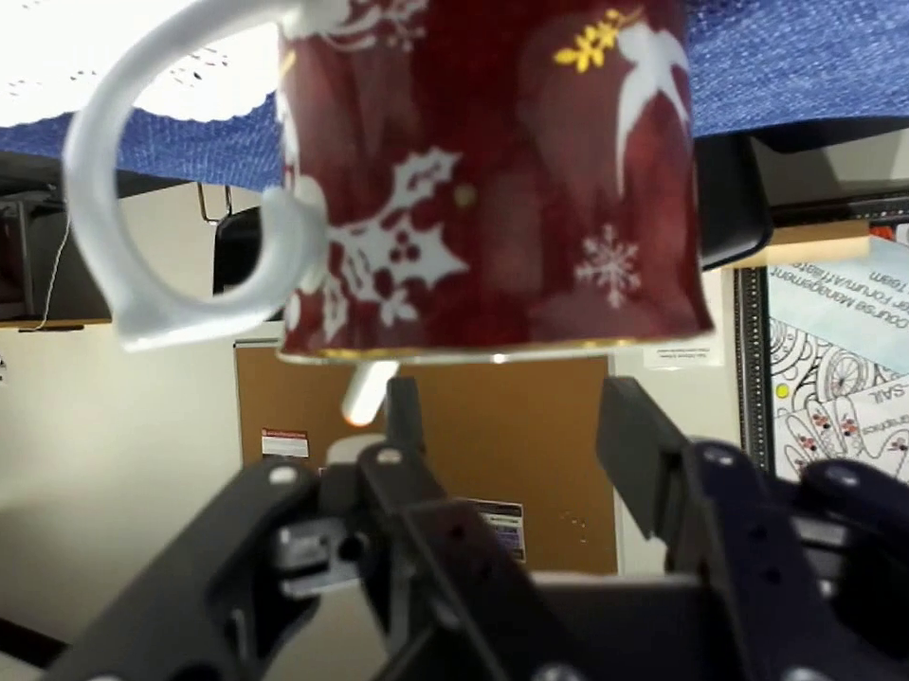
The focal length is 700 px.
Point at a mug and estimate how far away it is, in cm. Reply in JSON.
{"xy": [483, 235], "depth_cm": 10.2}
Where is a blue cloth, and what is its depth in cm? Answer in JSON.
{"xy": [799, 60], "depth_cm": 22.7}
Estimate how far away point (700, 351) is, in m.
2.130
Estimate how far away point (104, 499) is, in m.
3.900
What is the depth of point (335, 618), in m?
3.103
